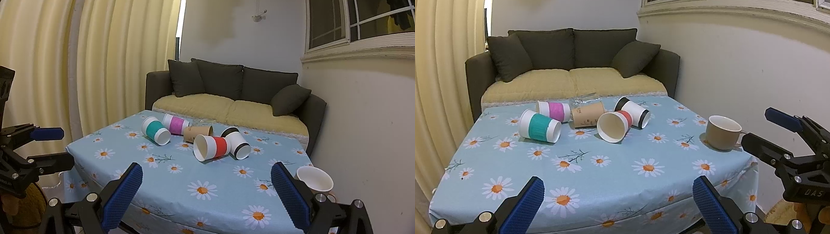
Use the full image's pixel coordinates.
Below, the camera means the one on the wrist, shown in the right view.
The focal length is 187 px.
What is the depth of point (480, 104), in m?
0.830
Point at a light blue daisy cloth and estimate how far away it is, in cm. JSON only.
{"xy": [601, 166], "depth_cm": 37.4}
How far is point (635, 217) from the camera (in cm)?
32.3
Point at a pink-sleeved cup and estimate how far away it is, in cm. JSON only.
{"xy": [554, 111], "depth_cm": 48.6}
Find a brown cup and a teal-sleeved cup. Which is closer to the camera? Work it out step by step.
Brown cup: pixel (587, 114), depth ~ 49.1 cm
Teal-sleeved cup: pixel (540, 126), depth ~ 40.4 cm
Compare the depths: 40.4 < 49.1
Answer: teal-sleeved cup
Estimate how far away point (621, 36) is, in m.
1.410
